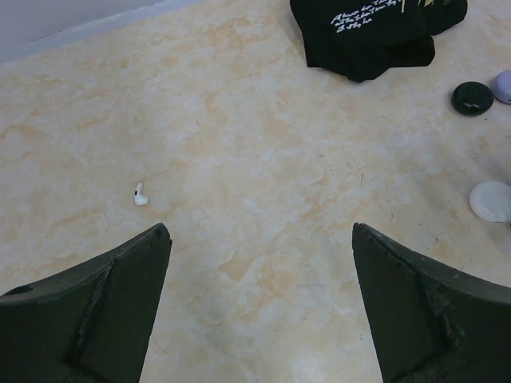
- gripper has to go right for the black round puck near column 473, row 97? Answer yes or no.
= yes
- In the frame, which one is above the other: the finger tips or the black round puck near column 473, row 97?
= the black round puck near column 473, row 97
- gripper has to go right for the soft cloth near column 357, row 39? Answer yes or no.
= yes
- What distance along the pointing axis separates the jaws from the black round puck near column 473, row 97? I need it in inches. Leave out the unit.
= 10.8
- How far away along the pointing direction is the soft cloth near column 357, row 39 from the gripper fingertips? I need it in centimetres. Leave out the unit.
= 33.5
